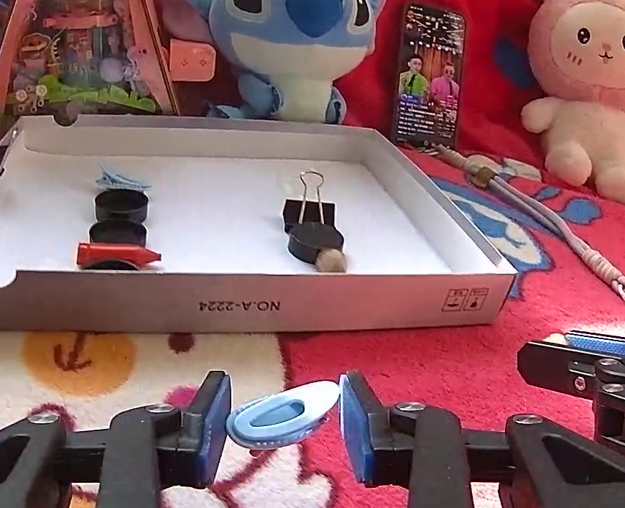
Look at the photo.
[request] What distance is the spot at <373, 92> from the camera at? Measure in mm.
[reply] 551
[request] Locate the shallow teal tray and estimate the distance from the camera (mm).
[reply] Not in frame.
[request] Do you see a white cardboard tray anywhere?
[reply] Yes.
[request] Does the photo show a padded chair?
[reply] No.
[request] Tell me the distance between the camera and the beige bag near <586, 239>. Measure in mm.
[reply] Not in view.
